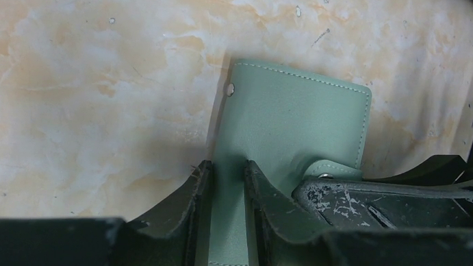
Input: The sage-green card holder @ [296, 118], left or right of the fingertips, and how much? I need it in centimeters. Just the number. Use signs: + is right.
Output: 3.6
